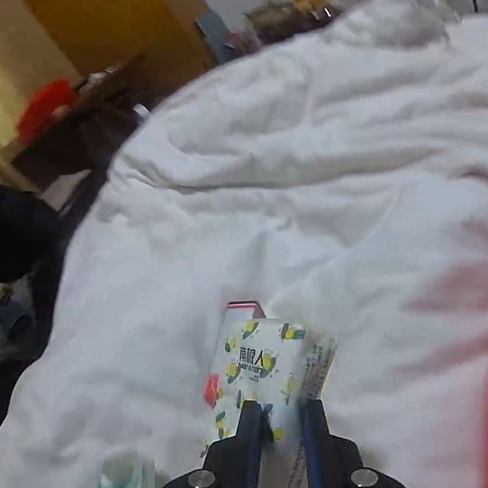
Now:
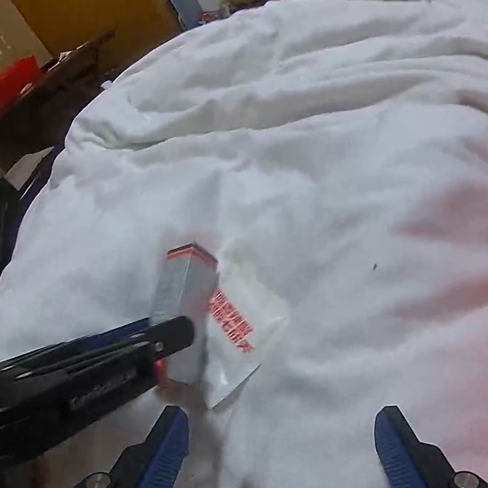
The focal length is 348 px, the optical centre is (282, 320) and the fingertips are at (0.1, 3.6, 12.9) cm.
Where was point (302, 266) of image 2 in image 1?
[336, 326]
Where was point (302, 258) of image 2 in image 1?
[336, 318]
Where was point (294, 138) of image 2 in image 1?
[328, 206]
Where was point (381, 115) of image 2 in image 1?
[402, 188]
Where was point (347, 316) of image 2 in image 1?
[367, 370]
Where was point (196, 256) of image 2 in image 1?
[256, 311]
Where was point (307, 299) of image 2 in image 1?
[339, 354]
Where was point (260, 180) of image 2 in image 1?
[300, 241]
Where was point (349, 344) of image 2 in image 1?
[367, 391]
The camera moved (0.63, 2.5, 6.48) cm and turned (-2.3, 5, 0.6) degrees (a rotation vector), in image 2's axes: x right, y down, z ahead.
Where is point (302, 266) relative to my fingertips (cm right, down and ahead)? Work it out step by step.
In image 1: (336, 326)
Lens distortion: small
Without the rotation = (336, 326) rotated by (2.3, -5, -0.6) degrees = (305, 312)
Disparity in y = 312 - 266 = 46 px
Pixels from centre = 312 - 320 = -8 px
Depth = (focal length * move down - pixels from centre * move ahead) / disparity = (348 * 2.5 - (-8) * 6.48) / 46 = (870 - (-51.84)) / 46 = 921.84 / 46 = 20.0 cm
Right of the camera = (x - centre x) * depth / focal length = (302 - 282) * 20.0 / 348 = 1.1 cm
Down from the camera = (y - centre y) * depth / focal length = (266 - 320) * 20.0 / 348 = -3.1 cm
Offset = (right, down, depth) - fingertips = (1.1, -3.1, 20.0) - (0.1, 3.6, 12.9) = (1.0, -6.7, 7.1) cm
Would the fingertips close on that exact spot? no
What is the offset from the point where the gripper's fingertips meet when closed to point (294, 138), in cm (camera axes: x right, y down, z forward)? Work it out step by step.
In image 1: (328, 206)
Lens distortion: too large to triangulate
Depth by eye: about 27.0 cm
Right of the camera: about 1.0 cm
Down from the camera: about -15.6 cm
Offset = (right, down, depth) - fingertips = (1.0, -15.6, 27.0) - (0.1, 3.6, 12.9) = (0.9, -19.2, 14.1) cm
Would the fingertips close on that exact spot? no
